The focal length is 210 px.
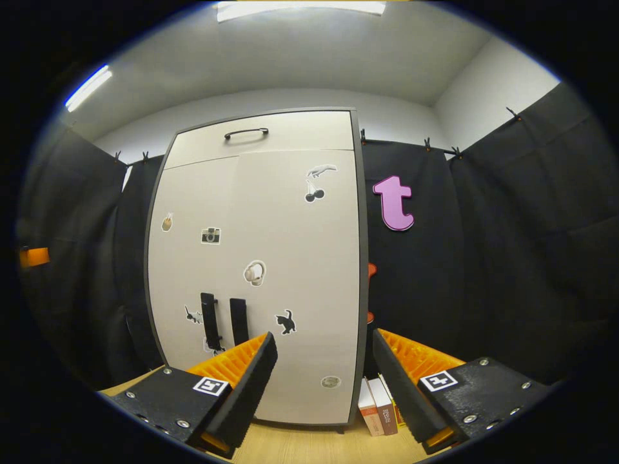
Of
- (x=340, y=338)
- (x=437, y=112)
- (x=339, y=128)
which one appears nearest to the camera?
(x=340, y=338)

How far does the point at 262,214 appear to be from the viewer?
15.86 inches

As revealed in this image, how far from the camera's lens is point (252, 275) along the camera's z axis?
0.377m

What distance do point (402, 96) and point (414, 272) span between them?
216.3 cm

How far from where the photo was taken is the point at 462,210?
83.1 centimetres

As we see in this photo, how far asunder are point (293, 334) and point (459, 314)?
84.9 cm

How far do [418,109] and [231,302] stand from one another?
2.418 metres

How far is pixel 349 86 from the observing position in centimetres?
167.2

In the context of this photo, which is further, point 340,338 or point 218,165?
point 218,165

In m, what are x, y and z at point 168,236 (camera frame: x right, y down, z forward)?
(-0.365, 0.011, 0.443)

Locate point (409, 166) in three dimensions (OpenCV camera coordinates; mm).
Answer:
(512, -391, 931)

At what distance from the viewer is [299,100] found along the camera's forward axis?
1669mm

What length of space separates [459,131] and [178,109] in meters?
2.897

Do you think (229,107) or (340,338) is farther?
(229,107)

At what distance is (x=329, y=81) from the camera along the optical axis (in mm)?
1639

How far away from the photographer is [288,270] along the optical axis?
0.378 metres

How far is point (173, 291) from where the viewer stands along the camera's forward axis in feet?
1.354
